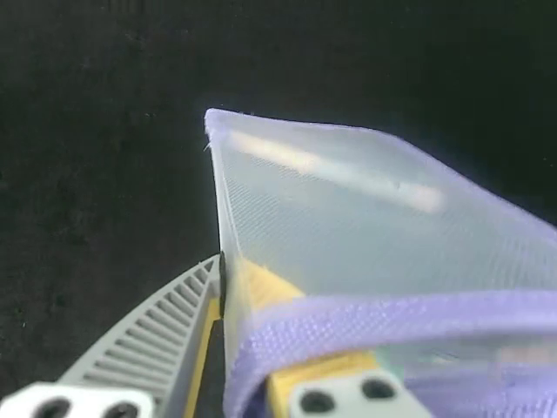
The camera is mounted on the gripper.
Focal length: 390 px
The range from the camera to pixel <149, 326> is nine centimetres.
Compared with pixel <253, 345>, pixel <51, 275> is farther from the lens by nineteen centimetres.
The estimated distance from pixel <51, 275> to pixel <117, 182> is eight centimetres.
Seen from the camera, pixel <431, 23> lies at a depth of twenty-nine centimetres.
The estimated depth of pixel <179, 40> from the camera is twenty-seven centimetres.
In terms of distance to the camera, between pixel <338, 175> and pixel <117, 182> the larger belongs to pixel <117, 182>.
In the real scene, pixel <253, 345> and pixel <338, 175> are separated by sixteen centimetres, point to point.
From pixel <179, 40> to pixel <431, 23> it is eighteen centimetres.
